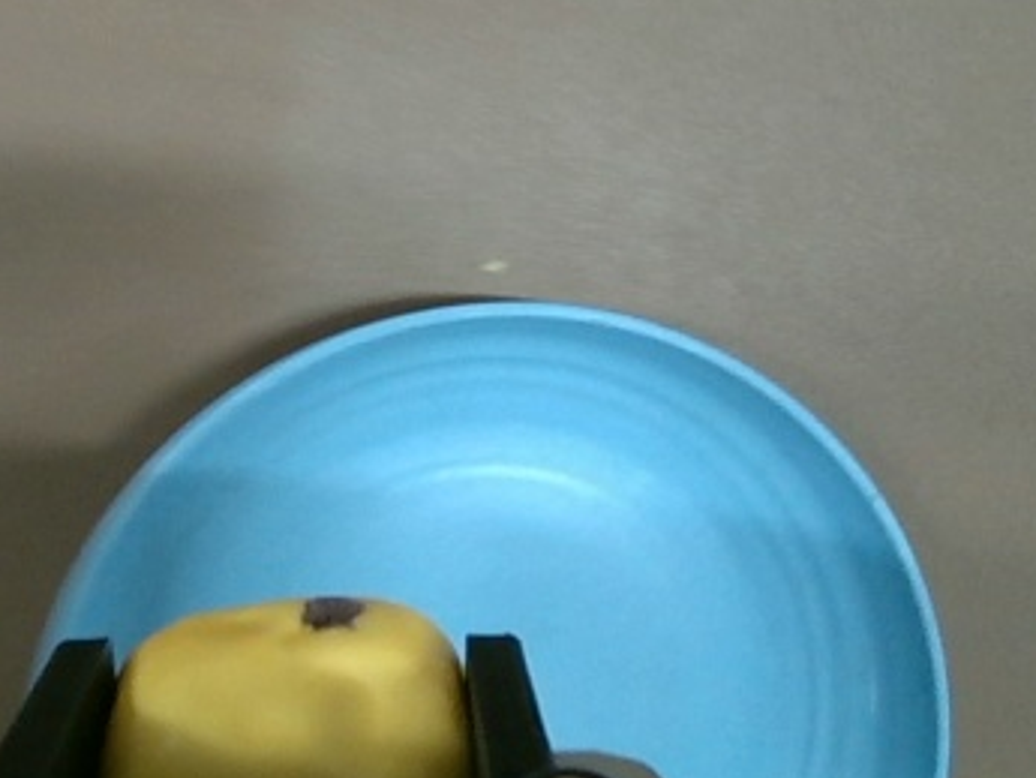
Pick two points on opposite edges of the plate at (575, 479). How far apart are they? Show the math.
Physical span ~ 16.6 cm
Opposite edges: (174, 438), (941, 649)
Span in pixels = sqrt((941 - 174)**2 + (649 - 438)**2) = 795 px
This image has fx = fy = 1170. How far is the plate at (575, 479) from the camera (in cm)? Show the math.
Distance = focal length * physical span / span in pixels = 1170 * 16.6 / 795 = 24.4 cm
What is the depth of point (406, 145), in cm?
25.5
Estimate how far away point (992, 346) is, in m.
0.267
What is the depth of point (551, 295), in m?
0.259
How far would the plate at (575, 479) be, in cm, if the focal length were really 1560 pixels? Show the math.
Distance = focal length * physical span / span in pixels = 1560 * 16.6 / 795 = 32.6 cm
